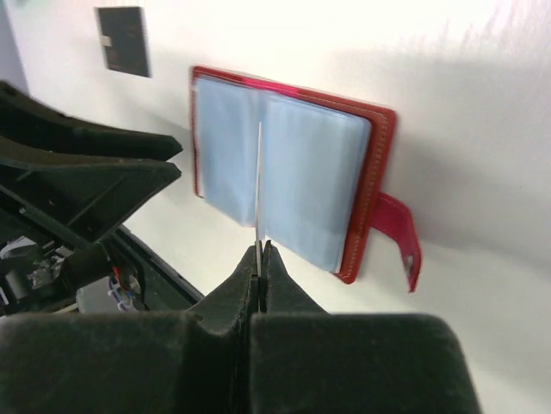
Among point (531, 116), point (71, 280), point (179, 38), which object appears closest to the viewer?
point (531, 116)

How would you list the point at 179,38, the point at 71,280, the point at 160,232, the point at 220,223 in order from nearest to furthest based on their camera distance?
the point at 179,38
the point at 220,223
the point at 160,232
the point at 71,280

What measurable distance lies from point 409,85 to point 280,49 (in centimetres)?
7.8

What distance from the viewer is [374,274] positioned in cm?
19.6

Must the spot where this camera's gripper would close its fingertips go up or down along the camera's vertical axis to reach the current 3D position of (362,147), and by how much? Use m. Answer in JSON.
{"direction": "up", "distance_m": 0.050}

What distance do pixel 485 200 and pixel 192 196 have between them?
0.23 metres

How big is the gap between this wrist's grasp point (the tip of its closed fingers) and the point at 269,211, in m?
0.08

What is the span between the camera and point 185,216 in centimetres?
32.7

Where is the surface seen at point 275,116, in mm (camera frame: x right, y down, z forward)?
(-2, -54, 199)

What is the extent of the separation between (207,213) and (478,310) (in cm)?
21.6

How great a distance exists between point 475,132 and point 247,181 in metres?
0.14

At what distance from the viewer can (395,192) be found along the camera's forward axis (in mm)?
170

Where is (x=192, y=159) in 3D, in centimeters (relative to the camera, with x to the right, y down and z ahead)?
(-7.2, -4.2, 28.5)

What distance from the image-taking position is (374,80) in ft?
0.52

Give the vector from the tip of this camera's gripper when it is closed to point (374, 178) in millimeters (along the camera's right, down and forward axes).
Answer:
(55, -35, 23)

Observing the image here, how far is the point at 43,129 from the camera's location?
0.22 m

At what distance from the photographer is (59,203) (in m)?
0.22

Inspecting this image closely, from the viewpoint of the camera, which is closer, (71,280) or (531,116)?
(531,116)

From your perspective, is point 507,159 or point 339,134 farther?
point 339,134

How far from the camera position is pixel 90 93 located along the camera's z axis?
388 millimetres

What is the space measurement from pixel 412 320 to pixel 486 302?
152mm

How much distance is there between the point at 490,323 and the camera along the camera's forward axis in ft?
0.52

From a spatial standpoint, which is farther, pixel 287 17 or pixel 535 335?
pixel 287 17

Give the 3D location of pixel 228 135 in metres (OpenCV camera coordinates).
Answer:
(-0.034, -0.050, 0.233)

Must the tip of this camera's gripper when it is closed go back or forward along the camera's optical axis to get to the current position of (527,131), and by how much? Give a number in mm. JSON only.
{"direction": "back", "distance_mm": 24}

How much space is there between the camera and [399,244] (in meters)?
0.17

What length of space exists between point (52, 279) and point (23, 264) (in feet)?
0.12
